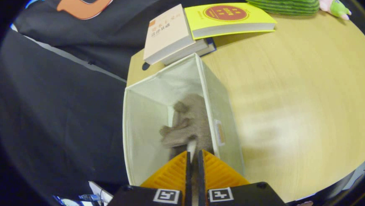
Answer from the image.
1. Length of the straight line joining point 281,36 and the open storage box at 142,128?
0.486 meters
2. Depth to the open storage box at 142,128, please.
0.295 meters
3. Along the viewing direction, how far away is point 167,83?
0.284 meters
